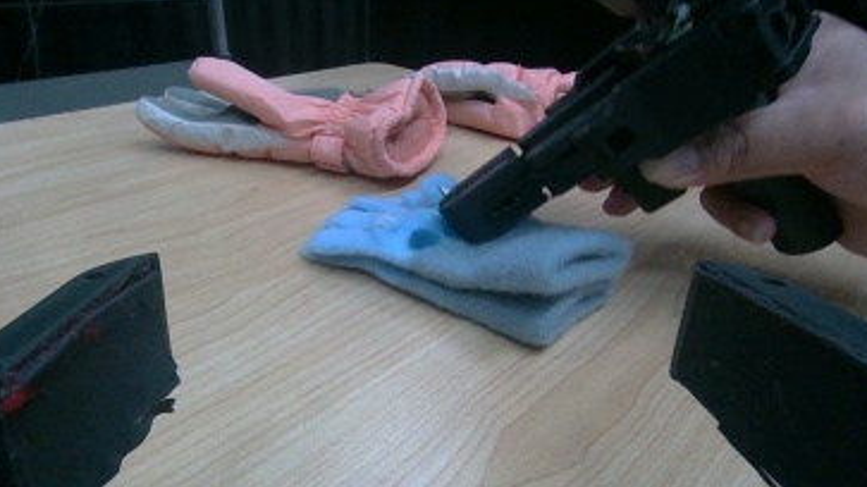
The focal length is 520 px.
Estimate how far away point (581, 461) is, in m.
0.154
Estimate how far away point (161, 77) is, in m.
1.579
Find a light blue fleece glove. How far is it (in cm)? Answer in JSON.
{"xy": [526, 282], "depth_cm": 19.2}
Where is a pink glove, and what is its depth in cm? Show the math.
Position in the image: (500, 96)
Edges: (489, 130), (499, 64)
Size in pixels = √((499 − 489)² + (130 − 64)²) = 67 px
True size ≈ 4.9 cm
Depth = focal length × true size / size in pixels = 520 × 4.9 / 67 = 38.0 cm
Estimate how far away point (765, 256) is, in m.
0.258
